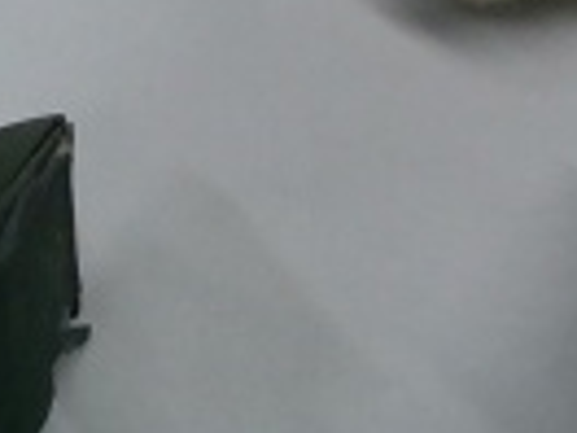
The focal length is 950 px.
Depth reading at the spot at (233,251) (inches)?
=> 4.4 in
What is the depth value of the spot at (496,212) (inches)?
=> 4.4 in
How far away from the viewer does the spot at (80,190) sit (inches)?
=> 4.5 in
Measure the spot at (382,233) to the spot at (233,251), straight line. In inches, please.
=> 0.7 in
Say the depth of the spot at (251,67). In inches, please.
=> 4.8 in
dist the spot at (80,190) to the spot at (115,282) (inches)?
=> 0.5 in
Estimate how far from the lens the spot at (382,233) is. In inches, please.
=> 4.4 in
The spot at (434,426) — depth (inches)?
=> 4.0 in
